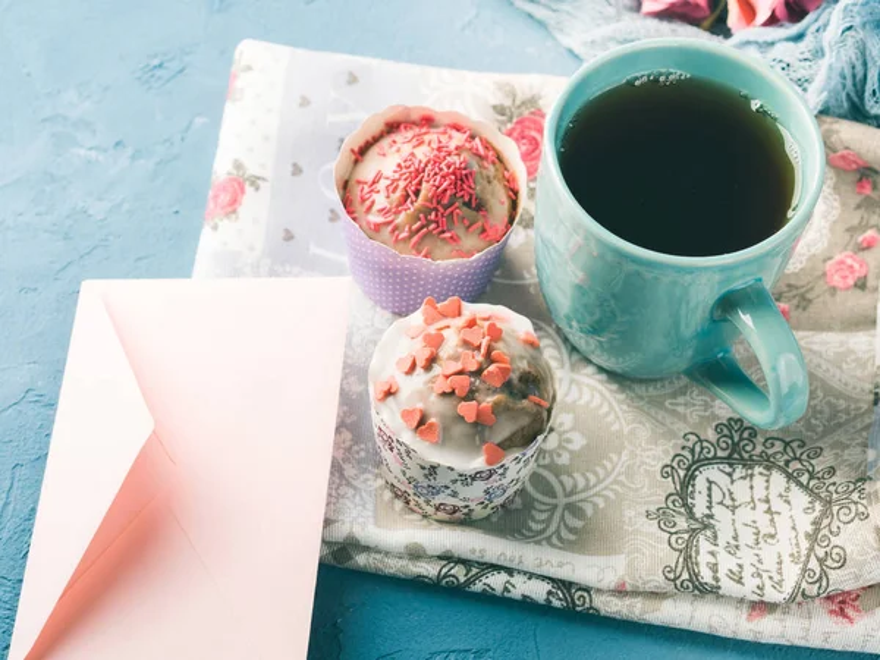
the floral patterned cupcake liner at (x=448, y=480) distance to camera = 49 centimetres
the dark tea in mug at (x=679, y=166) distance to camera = 51 centimetres
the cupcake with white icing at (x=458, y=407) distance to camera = 48 centimetres
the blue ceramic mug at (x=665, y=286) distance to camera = 47 centimetres
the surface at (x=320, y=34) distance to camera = 63 centimetres
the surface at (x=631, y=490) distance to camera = 53 centimetres
